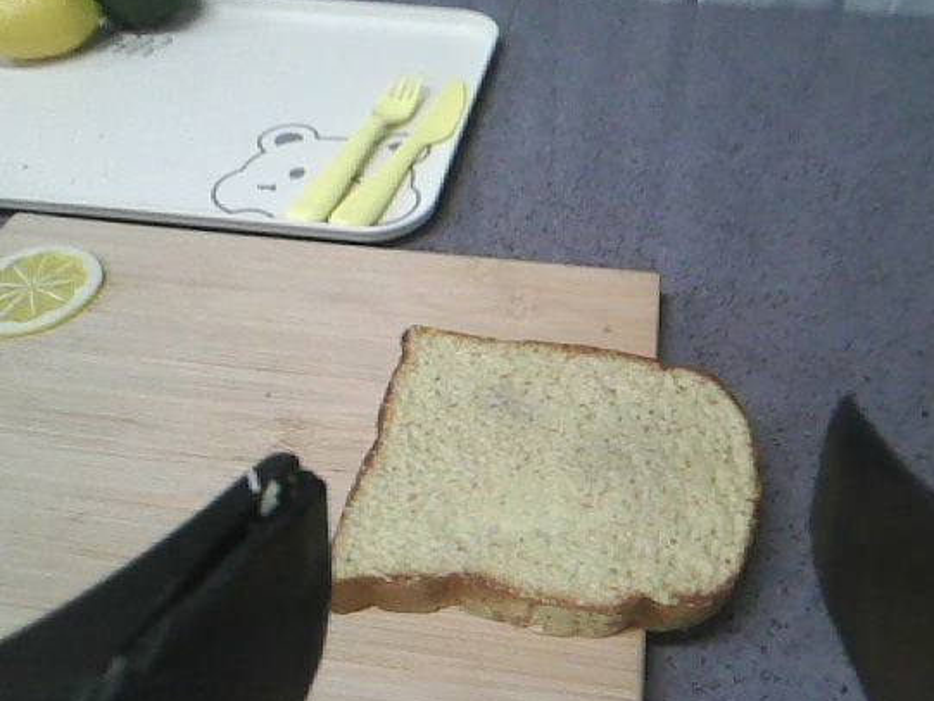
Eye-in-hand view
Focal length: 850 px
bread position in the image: (553, 477)
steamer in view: No
